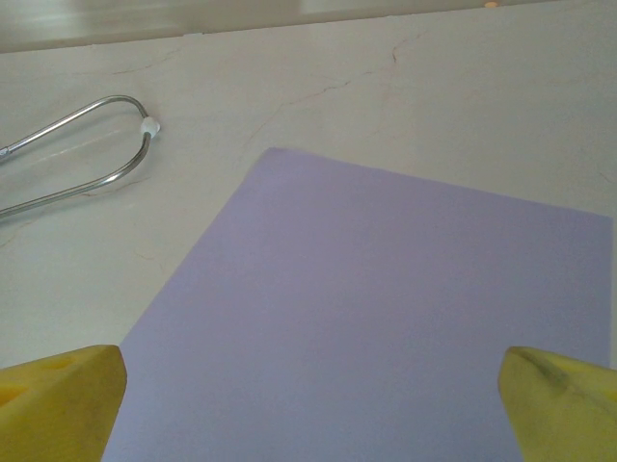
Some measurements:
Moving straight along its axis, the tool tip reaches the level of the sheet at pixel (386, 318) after 7 centimetres.
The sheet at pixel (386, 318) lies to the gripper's right.
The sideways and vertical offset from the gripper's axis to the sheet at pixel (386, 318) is 3 centimetres right and 4 centimetres down.
